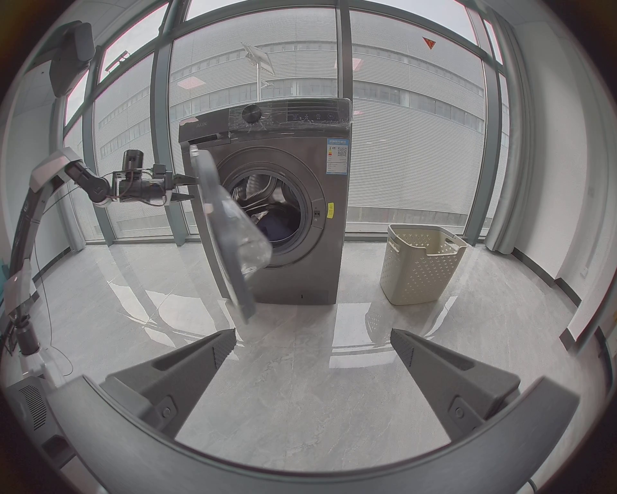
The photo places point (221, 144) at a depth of 447 millimeters.
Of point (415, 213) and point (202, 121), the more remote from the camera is point (415, 213).
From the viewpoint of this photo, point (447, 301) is 746 millimeters away.
